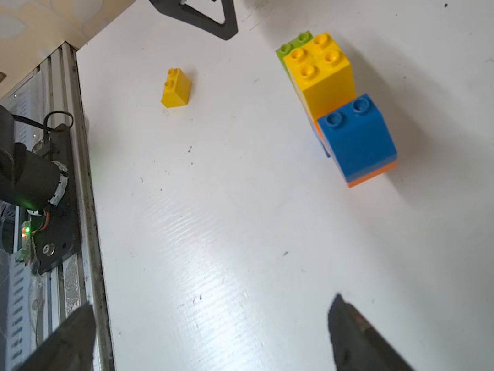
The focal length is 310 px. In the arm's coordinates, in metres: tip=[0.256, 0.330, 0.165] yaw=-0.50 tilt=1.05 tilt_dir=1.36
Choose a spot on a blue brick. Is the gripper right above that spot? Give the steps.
Blue brick: at (354, 130)
Spot straight below the gripper: (306, 335)
Error right in the picture ≈ 0.058 m
Error up in the picture ≈ 0.096 m
Picture right, in the arm's axes = (cos(yaw), sin(yaw)) = (cos(-0.50), sin(-0.50)) = (0.878, -0.479)
Picture up, in the arm's axes = (-sin(yaw), cos(yaw)) = (0.479, 0.878)
Move = error right × picture right + error up × picture up = 0.058 × (0.878, -0.479) + 0.096 × (0.479, 0.878) = (0.097, 0.057) m
Goal = tip + move = (0.256, 0.330) + (0.097, 0.057) = (0.353, 0.387) m
Distance to move = √(0.097² + 0.057²) = 0.113 m
Lined up (within 0.02 m)? 0.113 ≥ 0.02, so no
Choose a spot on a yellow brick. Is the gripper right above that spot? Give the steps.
Yellow brick: at (177, 87)
Spot straight below the gripper: (306, 335)
Error right in the picture ≈ -0.104 m
Error up in the picture ≈ 0.234 m
Picture right, in the arm's axes = (cos(yaw), sin(yaw)) = (cos(-0.50), sin(-0.50)) = (0.878, -0.479)
Picture up, in the arm's axes = (-sin(yaw), cos(yaw)) = (0.479, 0.878)
Move = error right × picture right + error up × picture up = -0.104 × (0.878, -0.479) + 0.234 × (0.479, 0.878) = (0.021, 0.255) m
Goal = tip + move = (0.256, 0.330) + (0.021, 0.255) = (0.277, 0.585) m
Distance to move = √(0.021² + 0.255²) = 0.256 m
Lined up (within 0.02 m)? 0.256 ≥ 0.02, so no
